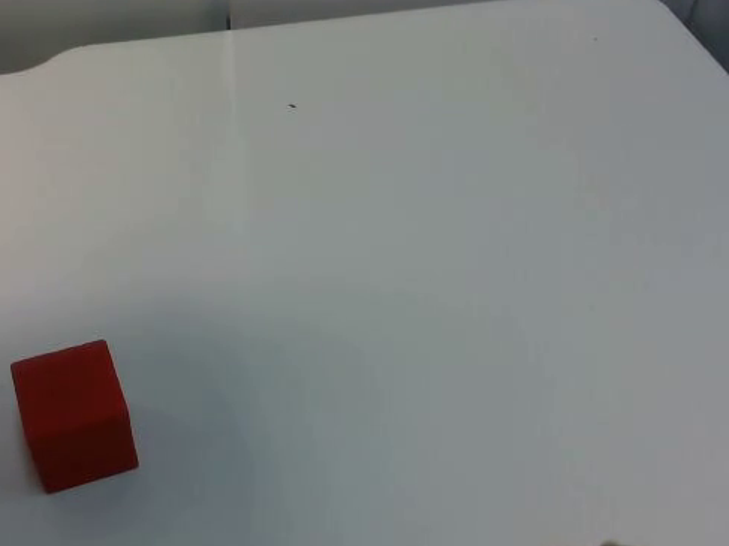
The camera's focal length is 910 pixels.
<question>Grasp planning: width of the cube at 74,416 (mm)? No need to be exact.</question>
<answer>approx. 50 mm</answer>
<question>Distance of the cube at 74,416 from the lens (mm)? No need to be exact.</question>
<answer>approx. 431 mm</answer>
